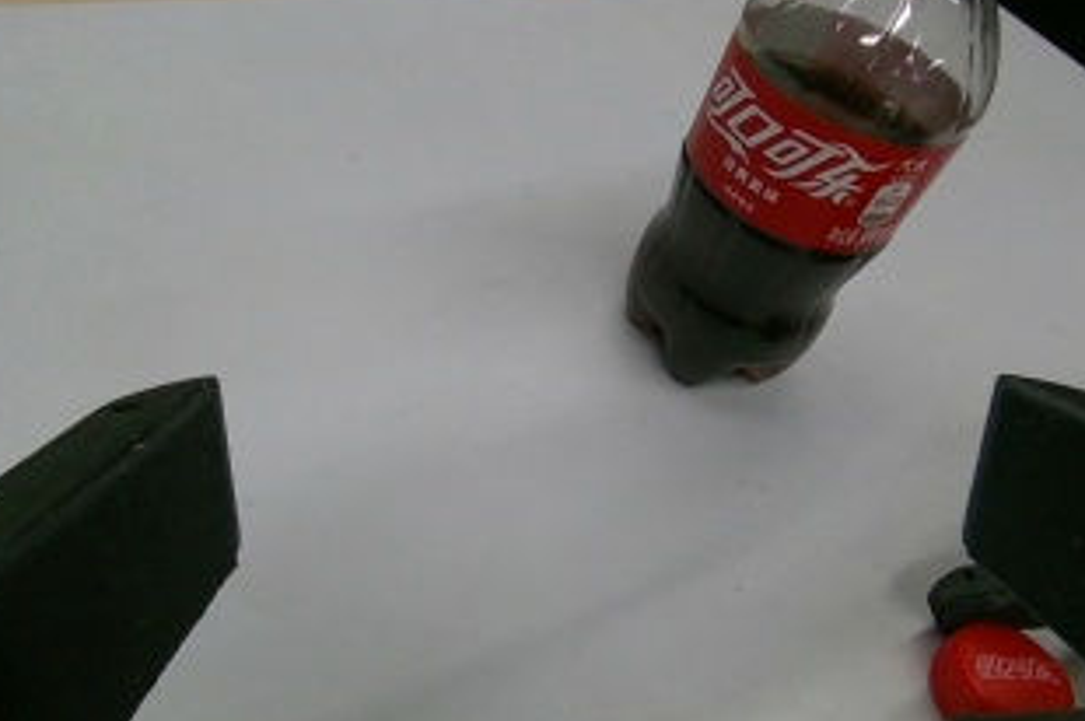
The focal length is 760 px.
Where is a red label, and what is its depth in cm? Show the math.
Position in the image: (820, 183)
Edges: (701, 112), (907, 210)
Span in the image = √((907 − 701)² + (210 − 112)²) = 228 px
Physical span ≈ 5.6 cm
Depth = focal length × physical span ÷ span in the image = 760 × 5.6 ÷ 228 = 18.7 cm
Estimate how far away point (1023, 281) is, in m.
0.324
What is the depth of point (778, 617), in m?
0.203
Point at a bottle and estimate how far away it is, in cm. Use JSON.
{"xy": [852, 89], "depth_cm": 16.6}
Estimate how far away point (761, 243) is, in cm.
19.3
